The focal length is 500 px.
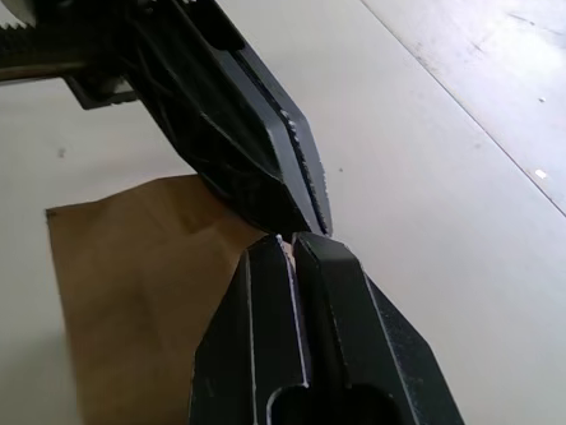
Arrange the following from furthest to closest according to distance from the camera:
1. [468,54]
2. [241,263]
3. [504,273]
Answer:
[468,54] → [504,273] → [241,263]

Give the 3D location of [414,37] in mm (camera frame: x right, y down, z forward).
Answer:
(84, -112, 333)

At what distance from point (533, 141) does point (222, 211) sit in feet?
0.72

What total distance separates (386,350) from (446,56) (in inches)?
11.66

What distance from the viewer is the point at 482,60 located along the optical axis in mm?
329

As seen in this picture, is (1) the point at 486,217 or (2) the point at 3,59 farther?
(1) the point at 486,217

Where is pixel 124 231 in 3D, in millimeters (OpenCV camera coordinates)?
(-40, 5, 126)

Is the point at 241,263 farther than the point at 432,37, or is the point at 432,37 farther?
the point at 432,37

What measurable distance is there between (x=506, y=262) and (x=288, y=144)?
0.14 m

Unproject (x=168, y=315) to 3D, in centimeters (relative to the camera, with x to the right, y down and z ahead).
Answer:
(-2.6, 2.4, 11.2)

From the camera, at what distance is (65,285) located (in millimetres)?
118

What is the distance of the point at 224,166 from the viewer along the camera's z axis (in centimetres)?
12.6

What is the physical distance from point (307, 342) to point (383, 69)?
260 millimetres

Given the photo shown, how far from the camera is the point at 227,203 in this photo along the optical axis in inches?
5.11

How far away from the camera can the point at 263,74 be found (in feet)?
0.43

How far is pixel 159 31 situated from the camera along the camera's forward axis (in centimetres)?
12.7

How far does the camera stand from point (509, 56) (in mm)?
337

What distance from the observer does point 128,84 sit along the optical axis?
0.15 metres

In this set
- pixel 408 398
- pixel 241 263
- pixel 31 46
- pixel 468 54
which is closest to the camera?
pixel 408 398

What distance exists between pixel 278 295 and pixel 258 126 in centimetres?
5.7

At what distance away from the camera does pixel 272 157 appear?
11.9cm

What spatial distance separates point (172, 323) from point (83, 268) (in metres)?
0.03

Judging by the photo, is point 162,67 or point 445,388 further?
point 162,67
